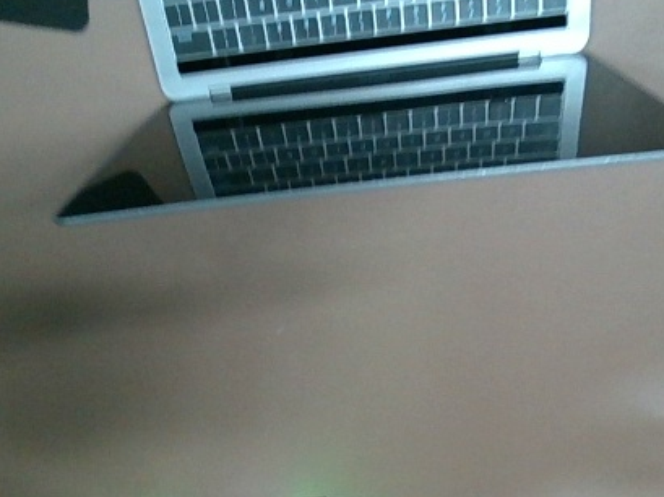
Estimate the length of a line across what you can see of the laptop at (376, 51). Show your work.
True size ~ 29.9 cm
Opposite edges: (151, 51), (580, 51)
Apparent size = 580 - 151 = 429 px
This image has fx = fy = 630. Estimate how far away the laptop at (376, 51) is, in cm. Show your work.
Depth = focal length * true size / apparent size = 630 * 29.9 / 429 = 43.9 cm
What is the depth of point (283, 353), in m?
0.555
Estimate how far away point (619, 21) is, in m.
0.433
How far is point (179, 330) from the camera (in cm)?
54.3
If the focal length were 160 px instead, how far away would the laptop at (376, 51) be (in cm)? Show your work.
Depth = focal length * true size / apparent size = 160 * 29.9 / 429 = 11.2 cm
